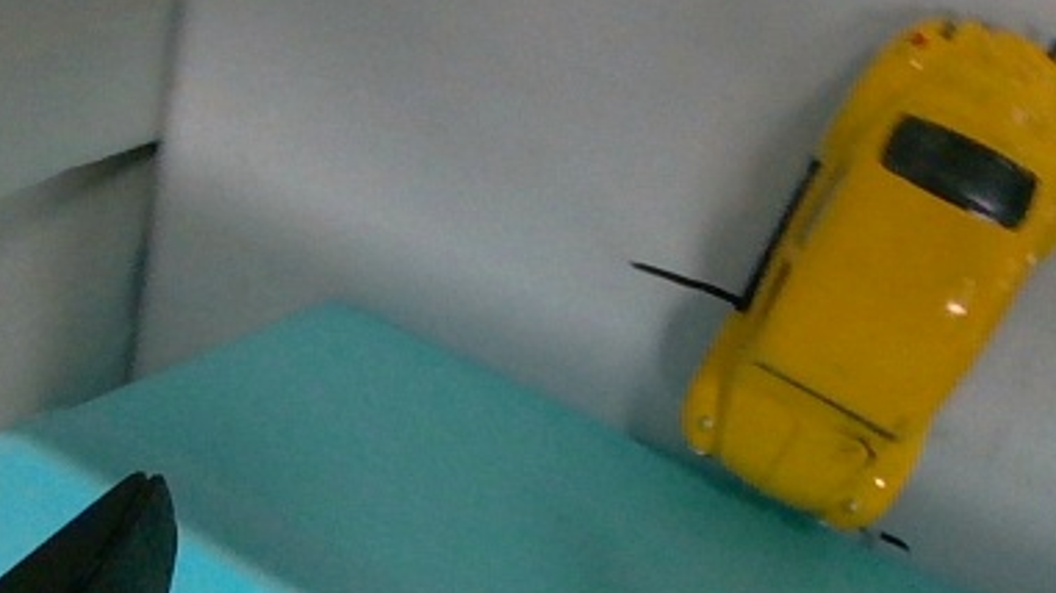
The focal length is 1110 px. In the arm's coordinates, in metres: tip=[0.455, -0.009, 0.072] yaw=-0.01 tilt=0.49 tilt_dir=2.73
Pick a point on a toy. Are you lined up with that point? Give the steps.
Toy: at (891, 275)
Going straight down, the gripper lands at: (822, 193)
Gap right in the image ≈ 0.013 m
Gap up in the image ≈ -0.012 m
Image right, in the arm's axes = (cos(yaw), sin(yaw)) = (cos(-0.01), sin(-0.01)) = (1.000, -0.010)
Image up, in the arm's axes = (-sin(yaw), cos(yaw)) = (0.010, 1.000)
Move = gap right · image right + gap up · image up = 0.013 · (1.000, -0.010) + (-0.012) · (0.010, 1.000) = (0.013, -0.012) m
New position = tip + move = (0.455, -0.009) + (0.013, -0.012) = (0.468, -0.021) m
Distance to move = √(0.013² + (-0.012)²) = 0.018 m
Lined up (within 0.02 m)? 0.018 < 0.02, so yes
